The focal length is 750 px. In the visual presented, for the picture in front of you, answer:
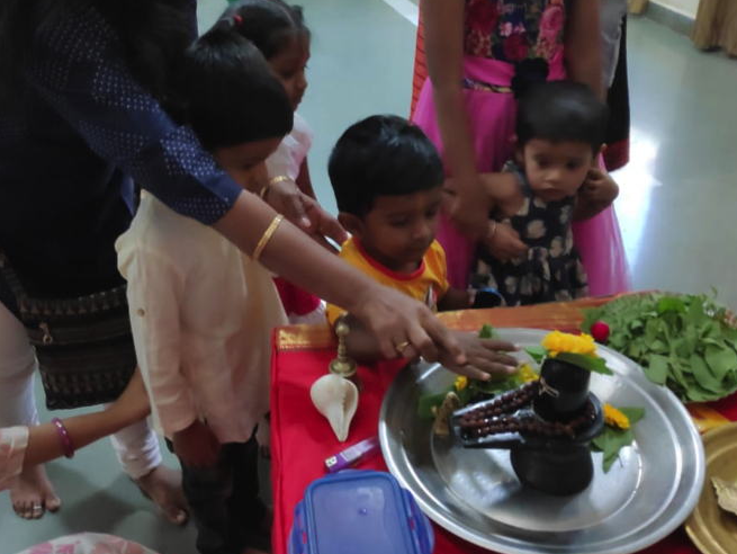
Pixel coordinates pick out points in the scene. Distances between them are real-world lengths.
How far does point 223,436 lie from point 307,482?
0.41 m

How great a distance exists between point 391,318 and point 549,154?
1.67 ft

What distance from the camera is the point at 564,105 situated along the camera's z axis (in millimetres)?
1170

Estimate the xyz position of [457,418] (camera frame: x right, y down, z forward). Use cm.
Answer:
(9, 15, 81)

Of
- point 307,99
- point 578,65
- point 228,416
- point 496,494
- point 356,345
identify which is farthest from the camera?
point 307,99

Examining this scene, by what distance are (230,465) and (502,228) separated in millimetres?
607

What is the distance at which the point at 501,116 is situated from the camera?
1.29 meters

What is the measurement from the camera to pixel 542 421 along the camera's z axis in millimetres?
714

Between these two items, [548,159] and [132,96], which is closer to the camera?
[132,96]

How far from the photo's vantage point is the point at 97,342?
1218 mm

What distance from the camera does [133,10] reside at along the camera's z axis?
85 cm

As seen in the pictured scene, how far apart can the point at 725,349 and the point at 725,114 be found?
2556 mm

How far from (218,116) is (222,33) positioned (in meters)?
0.15

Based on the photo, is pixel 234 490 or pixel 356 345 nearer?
pixel 356 345

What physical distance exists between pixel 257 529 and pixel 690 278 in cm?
142

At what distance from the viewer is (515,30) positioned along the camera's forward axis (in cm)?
123

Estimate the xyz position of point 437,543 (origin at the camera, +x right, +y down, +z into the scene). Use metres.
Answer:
(0.06, 0.25, 0.70)

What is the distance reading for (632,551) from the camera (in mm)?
670

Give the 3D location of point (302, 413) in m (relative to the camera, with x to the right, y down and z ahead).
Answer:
(-0.08, 0.15, 0.85)

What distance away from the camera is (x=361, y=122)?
1129 mm

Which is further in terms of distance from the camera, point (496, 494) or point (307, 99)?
point (307, 99)

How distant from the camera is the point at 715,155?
2783mm

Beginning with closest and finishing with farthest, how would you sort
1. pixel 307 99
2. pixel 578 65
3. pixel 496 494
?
pixel 496 494 → pixel 578 65 → pixel 307 99
